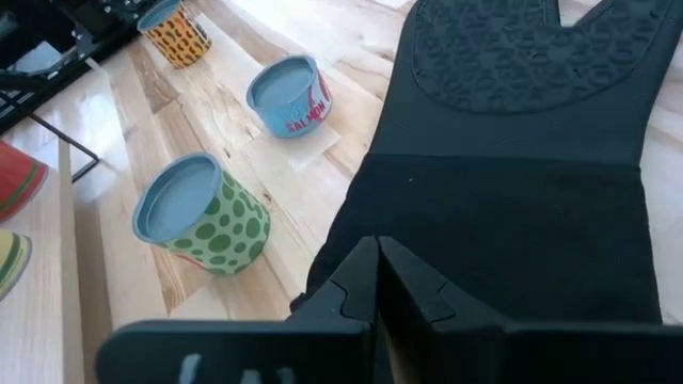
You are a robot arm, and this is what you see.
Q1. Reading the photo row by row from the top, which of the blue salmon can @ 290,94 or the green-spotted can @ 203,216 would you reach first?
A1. the blue salmon can

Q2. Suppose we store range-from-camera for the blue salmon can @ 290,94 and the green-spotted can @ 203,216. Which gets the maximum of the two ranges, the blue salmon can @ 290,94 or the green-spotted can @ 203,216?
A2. the blue salmon can

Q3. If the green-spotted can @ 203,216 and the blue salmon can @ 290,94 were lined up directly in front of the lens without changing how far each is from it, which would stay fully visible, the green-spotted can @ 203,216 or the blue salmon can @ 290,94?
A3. the green-spotted can

